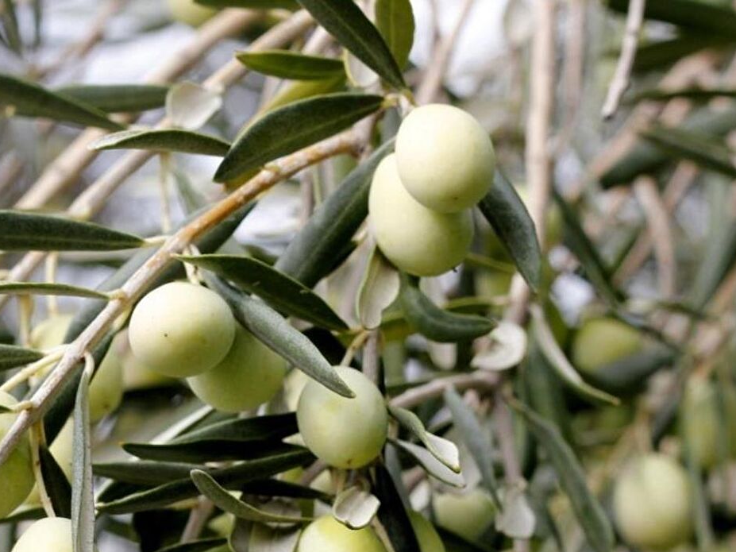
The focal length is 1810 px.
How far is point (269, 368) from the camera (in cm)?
34.4
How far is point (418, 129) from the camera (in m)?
0.333
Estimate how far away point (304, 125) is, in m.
0.360
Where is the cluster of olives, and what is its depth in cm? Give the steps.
Position in the image: (431, 191)
Opposite edges: (409, 272), (453, 108)
Span in pixels = sqrt((453 - 409)^2 + (272 - 108)^2) = 170 px
Actual span ≈ 3.2 cm
Depth = focal length * actual span / span in pixels = 1810 * 3.2 / 170 = 34.1 cm
